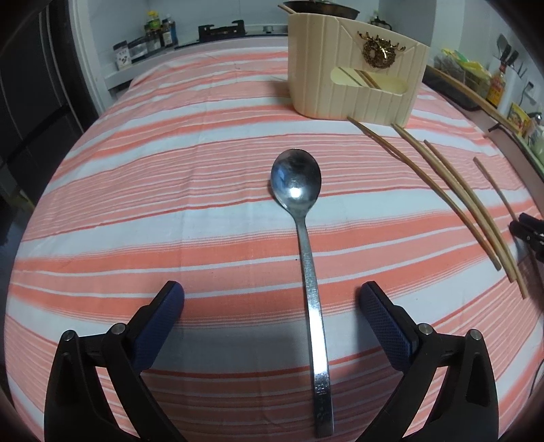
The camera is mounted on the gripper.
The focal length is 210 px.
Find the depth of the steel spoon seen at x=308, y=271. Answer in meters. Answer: 0.114 meters.
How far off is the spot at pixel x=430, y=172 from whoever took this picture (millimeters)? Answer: 165 millimeters.
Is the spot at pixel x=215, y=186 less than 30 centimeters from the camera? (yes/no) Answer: Yes.
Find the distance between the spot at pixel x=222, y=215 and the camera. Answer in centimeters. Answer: 13.8 centimeters.
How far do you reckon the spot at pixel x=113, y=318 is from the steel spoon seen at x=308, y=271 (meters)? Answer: 0.125 meters.
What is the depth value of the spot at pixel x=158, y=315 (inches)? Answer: 3.0 inches.
